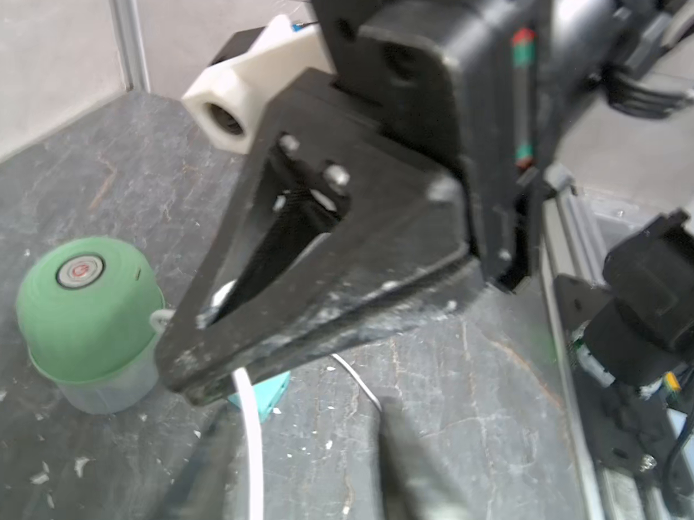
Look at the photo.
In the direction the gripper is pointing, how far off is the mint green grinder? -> 11.8 centimetres.
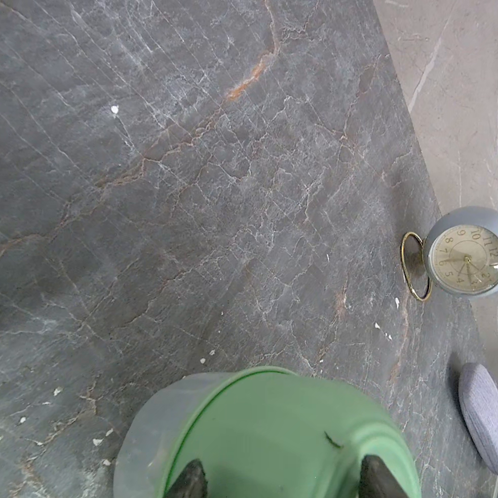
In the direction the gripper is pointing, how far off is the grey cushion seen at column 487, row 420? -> 22.8 centimetres.
